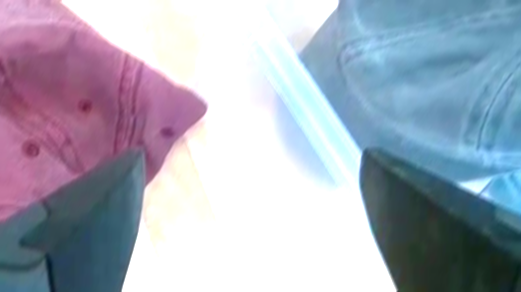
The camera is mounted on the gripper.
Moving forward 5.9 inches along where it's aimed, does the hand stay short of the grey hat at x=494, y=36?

no

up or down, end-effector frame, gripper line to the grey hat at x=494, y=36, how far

up: 0.6 inches

